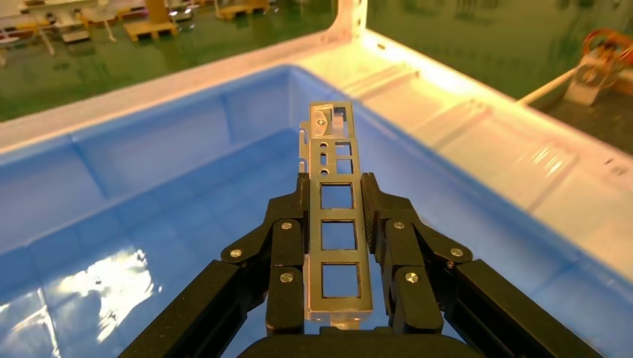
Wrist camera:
Of the surface at <163, 319> and the surface at <611, 202>, nearest the camera position is the surface at <163, 319>.
Of the surface at <263, 124> and the surface at <78, 311>, nearest the camera position is the surface at <78, 311>.
Of the surface at <271, 132> and the surface at <425, 209>, nearest the camera position is the surface at <425, 209>.
A straight line from the surface at <97, 335> to the surface at <425, 209> would be 25.5 cm long.
The surface at <97, 335> has a depth from the camera of 21.2 cm.
The real-world distance between the surface at <611, 202> and the surface at <163, 319> is approximately 42.8 cm.
